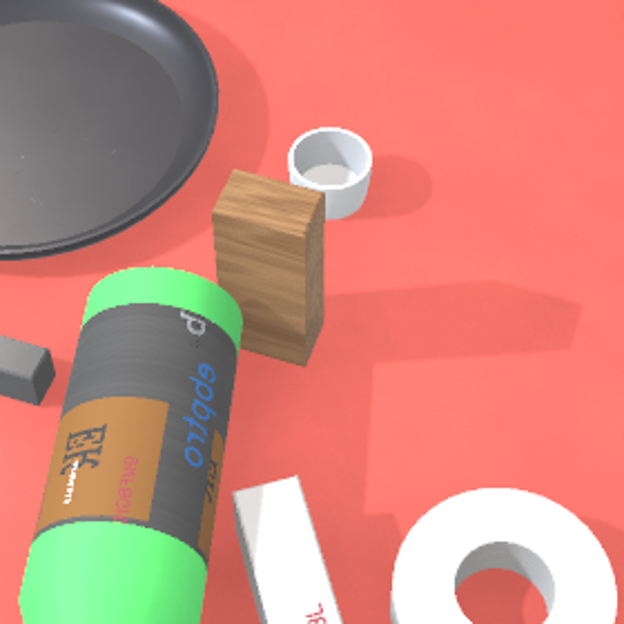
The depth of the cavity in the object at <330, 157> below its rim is 1.8 centimetres.
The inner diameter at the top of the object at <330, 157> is 2.9 centimetres.
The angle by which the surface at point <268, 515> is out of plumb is 90°.
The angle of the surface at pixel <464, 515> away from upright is 90°.
